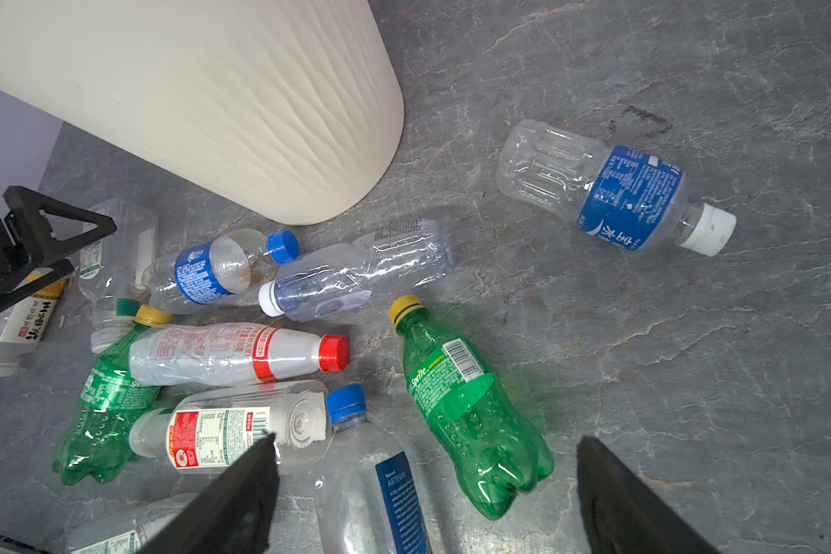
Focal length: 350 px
If the green bottle @ (498,450) is the target, is a rightward correction in the camera view the wrong move?
A. no
B. yes
=> A
Seen from the camera, would moving rightward make the gripper's sideways miss of the blue label @ (636,185) worse?
A. yes
B. no
=> B
To bring the white cap @ (715,226) horizontally closer to the green bottle @ (498,450), is moving it leftward in the image the wrong way?
A. yes
B. no
=> B
With y measured upward from the image's bottom edge, is the y of the white cap @ (715,226) less than the y of the green bottle @ (498,450)?
A. no
B. yes
=> A
Sorting by position in the frame with the lowest in the image listed first, which of the white cap @ (715,226) or the green bottle @ (498,450) comes first?
A. the green bottle
B. the white cap
=> A
Would turning the camera right swing it toward or away from the white cap @ (715,226)?
A. toward
B. away from
=> A
